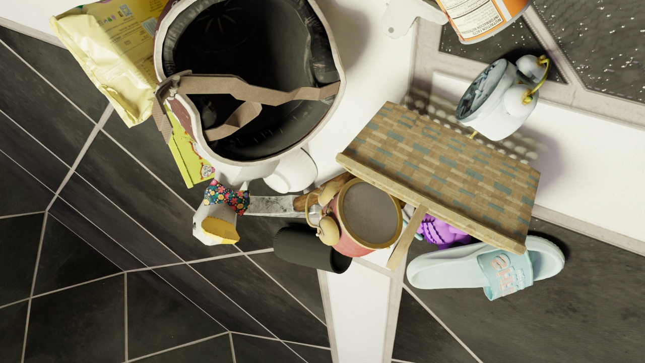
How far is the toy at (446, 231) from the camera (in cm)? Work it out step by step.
Edge pixels: (422, 219), (468, 242)
True size parallel to the image plane ≈ 8.8 cm
Apparent size = sqrt((468 - 422)^2 + (242 - 219)^2) = 51 px
Focal length ≈ 460 px
Distance from the camera = focal length * true size / apparent size = 460 * 8.8 / 51 = 79.4 cm
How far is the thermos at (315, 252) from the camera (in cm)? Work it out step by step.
Edge pixels: (274, 237), (352, 259)
True size parallel to the image plane ≈ 18.7 cm
Apparent size = sqrt((352 - 274)^2 + (259 - 237)^2) = 81 px
Distance from the camera = focal length * true size / apparent size = 460 * 18.7 / 81 = 106.2 cm
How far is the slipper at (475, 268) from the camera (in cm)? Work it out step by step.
Edge pixels: (407, 280), (564, 259)
True size parallel to the image plane ≈ 25.5 cm
Apparent size = sqrt((564 - 407)^2 + (280 - 259)^2) = 158 px
Distance from the camera = focal length * true size / apparent size = 460 * 25.5 / 158 = 74.2 cm
